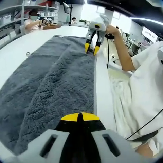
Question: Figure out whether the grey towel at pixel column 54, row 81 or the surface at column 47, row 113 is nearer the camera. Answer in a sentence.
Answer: Measured from the camera, the closer of the surface at column 47, row 113 and the grey towel at pixel column 54, row 81 is the surface at column 47, row 113.

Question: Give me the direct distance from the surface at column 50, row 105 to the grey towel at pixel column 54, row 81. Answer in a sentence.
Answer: The real-world distance between the surface at column 50, row 105 and the grey towel at pixel column 54, row 81 is approximately 6.4 centimeters.

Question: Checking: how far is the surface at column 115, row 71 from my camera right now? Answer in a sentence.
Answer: The surface at column 115, row 71 appears at a camera distance of 43.6 centimeters.

